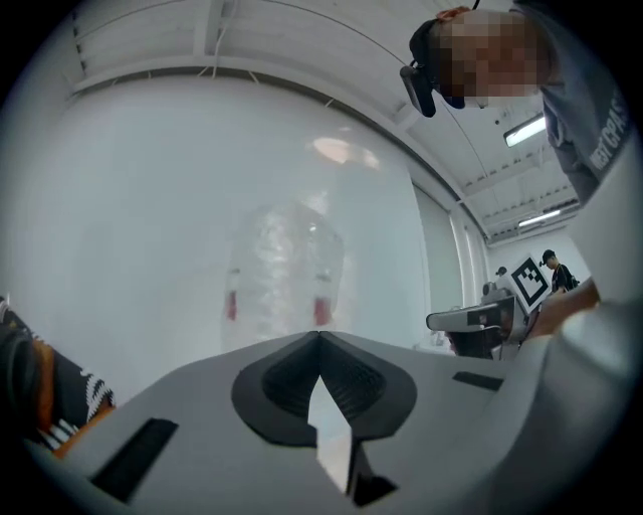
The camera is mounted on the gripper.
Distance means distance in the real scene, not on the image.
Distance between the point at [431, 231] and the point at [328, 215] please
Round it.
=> ~145 cm
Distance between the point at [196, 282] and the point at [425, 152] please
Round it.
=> ~219 cm
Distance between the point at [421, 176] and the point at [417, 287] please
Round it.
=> ~144 cm
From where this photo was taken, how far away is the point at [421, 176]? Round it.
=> ~150 cm
